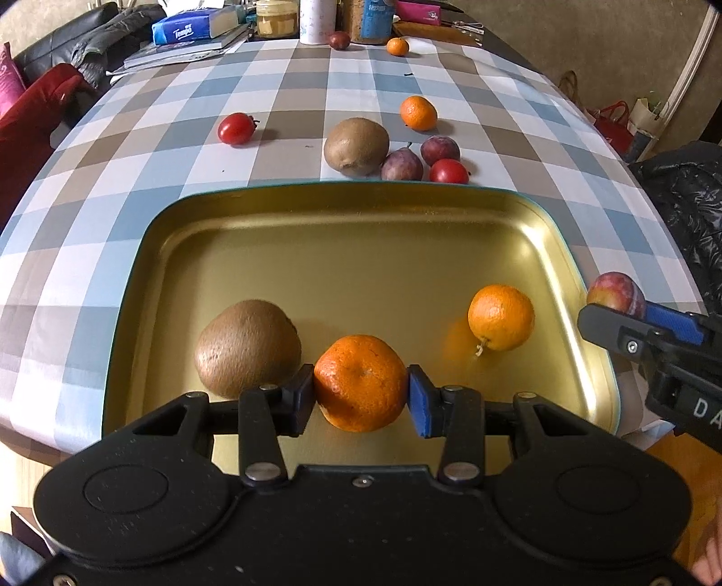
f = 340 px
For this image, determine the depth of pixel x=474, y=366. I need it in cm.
Its depth is about 20.5 cm.
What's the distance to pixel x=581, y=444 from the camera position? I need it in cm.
6.0 cm.
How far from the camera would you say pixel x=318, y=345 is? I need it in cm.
Depth: 20.4 cm.
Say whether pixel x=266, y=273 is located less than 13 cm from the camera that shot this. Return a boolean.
False
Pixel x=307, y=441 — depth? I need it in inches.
It's 6.8 in away.
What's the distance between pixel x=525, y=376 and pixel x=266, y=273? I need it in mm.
I get 190 mm.
